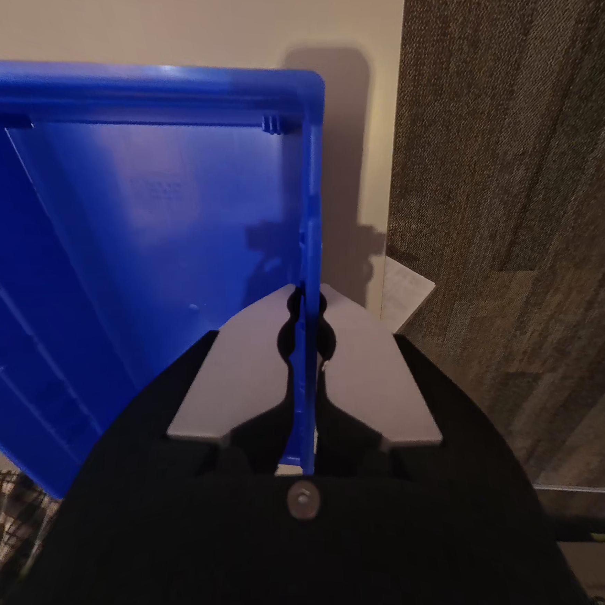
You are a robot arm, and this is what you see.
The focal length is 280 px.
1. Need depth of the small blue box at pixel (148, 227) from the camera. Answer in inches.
7.8
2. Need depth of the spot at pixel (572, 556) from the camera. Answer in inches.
64.6
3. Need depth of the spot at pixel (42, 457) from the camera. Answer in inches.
8.0
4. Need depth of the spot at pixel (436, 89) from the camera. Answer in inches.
28.5
